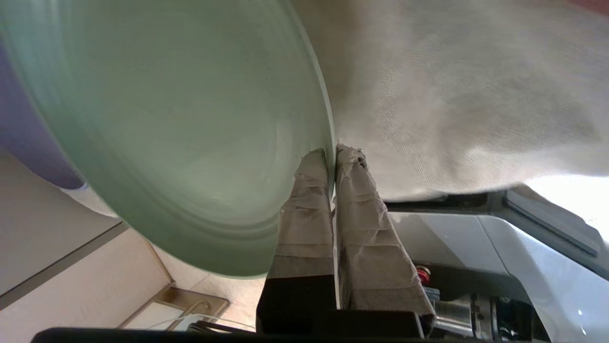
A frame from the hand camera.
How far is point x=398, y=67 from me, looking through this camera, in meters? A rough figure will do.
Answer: 0.11
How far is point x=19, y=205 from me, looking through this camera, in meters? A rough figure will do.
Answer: 0.40
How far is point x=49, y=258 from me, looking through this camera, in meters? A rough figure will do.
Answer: 0.42
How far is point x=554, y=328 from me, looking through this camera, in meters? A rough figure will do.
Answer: 0.40
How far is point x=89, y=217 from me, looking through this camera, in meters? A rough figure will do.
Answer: 0.45
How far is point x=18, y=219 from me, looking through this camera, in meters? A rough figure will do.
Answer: 0.40
